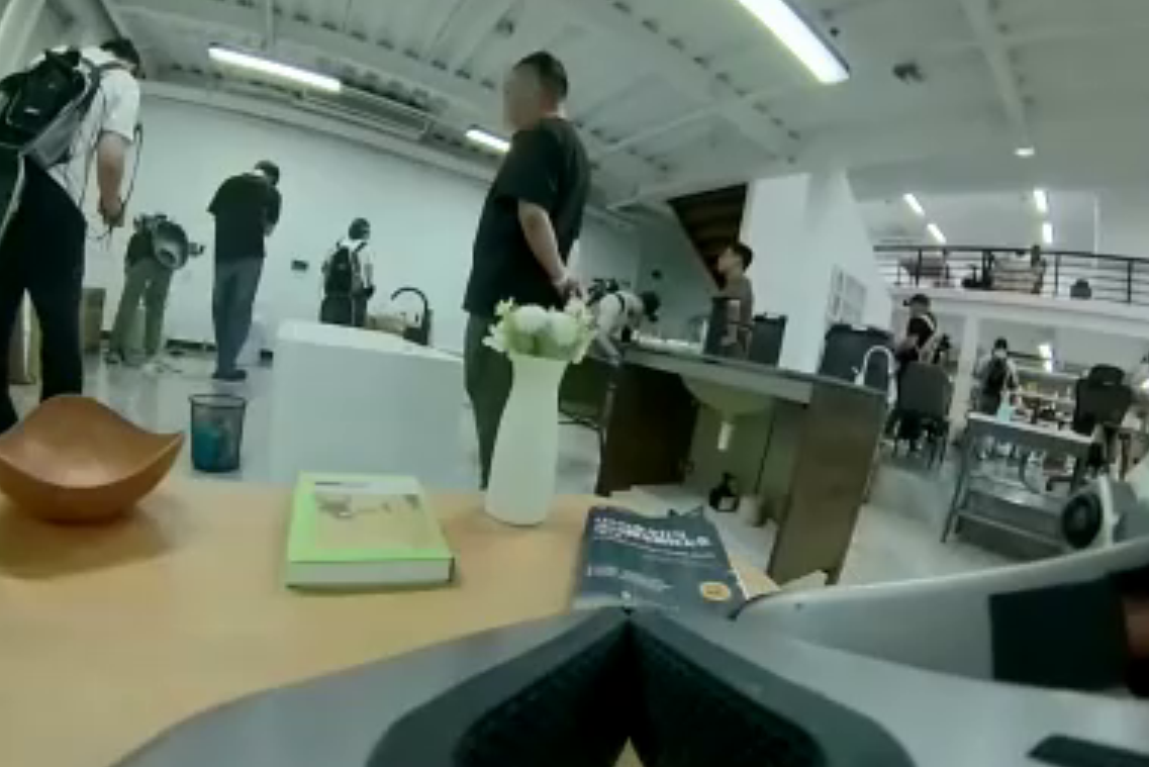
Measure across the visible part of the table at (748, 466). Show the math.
Actual size ≈ 87.3 cm
Endpoints: (603, 434), (863, 493)
Apparent size = √((863 − 603)² + (493 − 434)²) = 267 px
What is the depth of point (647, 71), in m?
3.047
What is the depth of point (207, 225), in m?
3.369
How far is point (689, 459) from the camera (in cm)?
183.7
